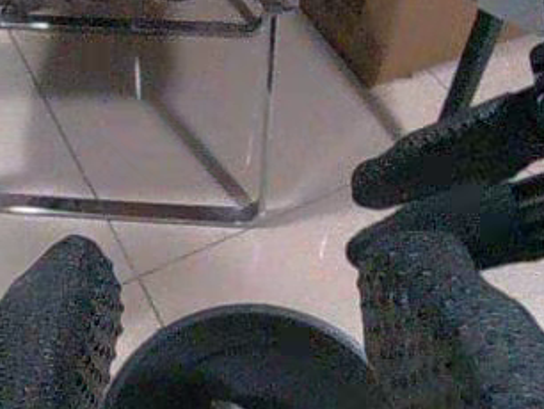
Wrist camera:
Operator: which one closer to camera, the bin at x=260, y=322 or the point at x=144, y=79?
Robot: The bin at x=260, y=322 is nearer the lens.
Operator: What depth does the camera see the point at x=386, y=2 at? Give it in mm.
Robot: About 931 millimetres from the camera.
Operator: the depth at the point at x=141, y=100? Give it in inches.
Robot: That's 38.7 inches.
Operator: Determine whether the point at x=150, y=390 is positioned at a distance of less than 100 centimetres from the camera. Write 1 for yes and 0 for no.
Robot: 1
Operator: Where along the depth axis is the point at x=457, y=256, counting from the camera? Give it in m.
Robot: About 0.088 metres from the camera.
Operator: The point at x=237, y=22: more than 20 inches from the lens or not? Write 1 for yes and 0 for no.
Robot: 1
